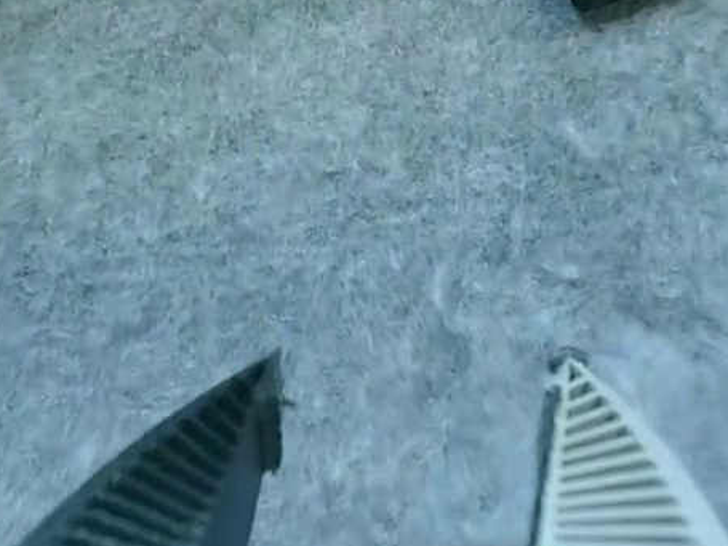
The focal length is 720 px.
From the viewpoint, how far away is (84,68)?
213 millimetres

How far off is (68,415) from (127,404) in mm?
17

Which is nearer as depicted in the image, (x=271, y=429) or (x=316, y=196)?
(x=271, y=429)

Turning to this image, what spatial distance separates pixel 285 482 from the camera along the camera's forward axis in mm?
198

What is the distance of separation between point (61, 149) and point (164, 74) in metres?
0.04

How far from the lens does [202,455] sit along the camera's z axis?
0.10 m

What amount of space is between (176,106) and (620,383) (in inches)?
5.82

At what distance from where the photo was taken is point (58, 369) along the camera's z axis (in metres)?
0.20

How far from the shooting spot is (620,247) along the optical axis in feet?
0.67

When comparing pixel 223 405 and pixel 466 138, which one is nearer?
pixel 223 405

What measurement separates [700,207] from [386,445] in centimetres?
10.8

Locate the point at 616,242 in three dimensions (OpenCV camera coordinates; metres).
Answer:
(0.069, -0.008, 0.203)

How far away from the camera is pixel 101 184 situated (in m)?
0.21

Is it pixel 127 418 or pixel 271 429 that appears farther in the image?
pixel 127 418

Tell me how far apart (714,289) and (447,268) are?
0.07 metres

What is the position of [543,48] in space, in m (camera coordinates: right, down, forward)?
(0.051, -0.064, 0.210)

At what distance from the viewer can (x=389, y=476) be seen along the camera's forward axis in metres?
0.20

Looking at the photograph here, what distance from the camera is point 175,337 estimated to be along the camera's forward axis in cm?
20.3

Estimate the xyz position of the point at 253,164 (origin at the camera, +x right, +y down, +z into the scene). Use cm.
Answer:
(-3.2, -3.2, 20.8)

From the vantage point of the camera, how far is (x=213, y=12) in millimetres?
214

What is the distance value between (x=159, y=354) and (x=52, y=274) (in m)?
0.04
